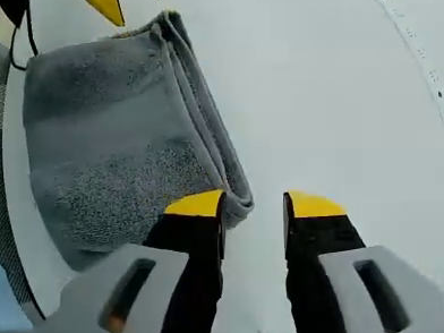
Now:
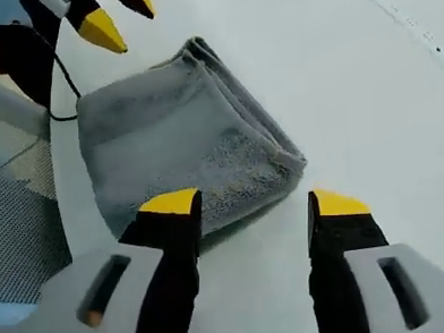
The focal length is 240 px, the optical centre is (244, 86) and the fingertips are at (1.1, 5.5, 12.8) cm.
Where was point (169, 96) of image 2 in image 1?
[123, 80]
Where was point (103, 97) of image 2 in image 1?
[57, 61]
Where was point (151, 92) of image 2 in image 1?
[106, 68]
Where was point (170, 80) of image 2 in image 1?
[129, 59]
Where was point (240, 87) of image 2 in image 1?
[205, 89]
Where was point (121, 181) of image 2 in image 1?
[55, 169]
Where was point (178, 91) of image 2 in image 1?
[133, 76]
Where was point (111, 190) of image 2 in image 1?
[45, 176]
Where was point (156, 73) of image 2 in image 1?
[118, 44]
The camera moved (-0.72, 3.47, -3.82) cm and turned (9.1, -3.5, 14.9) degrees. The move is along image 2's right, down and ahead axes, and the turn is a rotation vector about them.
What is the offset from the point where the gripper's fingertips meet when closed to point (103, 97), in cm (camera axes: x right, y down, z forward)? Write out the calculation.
In image 1: (57, 61)
Lens distortion: significant, but it mostly cancels in the depth
Corrected for the turn = (57, 61) rotated by (-9.1, 3.5, -14.9) degrees = (82, 145)
Shift in y = 145 - 97 = 48 px
Pixels from centre = 145 - 86 = 59 px
Depth = (focal length * move down - pixels from centre * move ahead) / shift = (240 * 3.47 - 59 * (-3.82)) / 48 = (832.8 - (-225.38)) / 48 = 1058.18 / 48 = 22.0 cm
Right of the camera ~ -14.7 cm
Down from the camera ~ 1.2 cm
Offset = (right, down, depth) - fingertips = (-14.7, 1.2, 22.0) - (1.1, 5.5, 12.8) = (-15.8, -4.3, 9.2) cm
Between the fingers? no
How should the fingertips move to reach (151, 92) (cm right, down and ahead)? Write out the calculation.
In image 1: (106, 68)
Lens distortion: significant, but it mostly cancels in the depth
Corrected for the turn = (106, 68) rotated by (-9.1, 3.5, -14.9) degrees = (128, 139)
Shift in y = 139 - 92 = 47 px
Pixels from centre = 139 - 86 = 53 px
Depth = (focal length * move down - pixels from centre * move ahead) / shift = (240 * 3.47 - 53 * (-3.82)) / 47 = (832.8 - (-202.46)) / 47 = 1035.26 / 47 = 22.0 cm
Right of the camera ~ -9.1 cm
Down from the camera ~ 0.5 cm
Offset = (right, down, depth) - fingertips = (-9.1, 0.5, 22.0) - (1.1, 5.5, 12.8) = (-10.2, -5.0, 9.2) cm
Between the fingers? no
